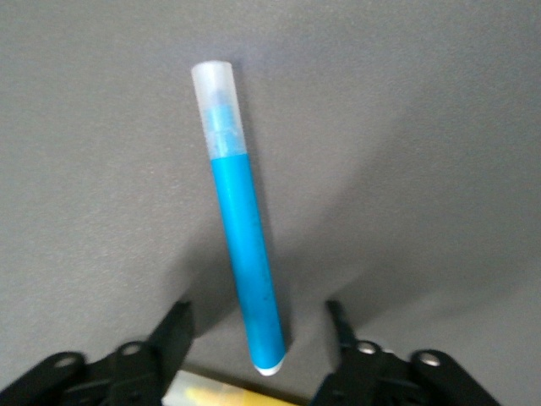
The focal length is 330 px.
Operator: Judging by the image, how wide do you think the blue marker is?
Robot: 0.6 inches, roughly.
